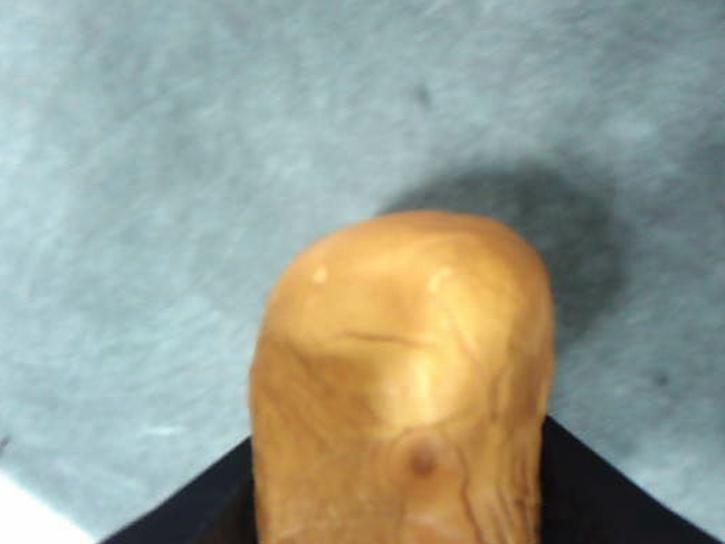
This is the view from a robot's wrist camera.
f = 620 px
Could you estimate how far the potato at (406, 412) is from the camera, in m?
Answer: Relative to the camera, the potato at (406, 412) sits at a depth of 0.079 meters.
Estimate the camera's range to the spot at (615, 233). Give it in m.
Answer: The range from the camera to the spot at (615, 233) is 0.115 meters.
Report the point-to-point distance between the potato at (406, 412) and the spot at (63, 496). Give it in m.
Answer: The vector from the potato at (406, 412) to the spot at (63, 496) has a length of 0.129 meters.
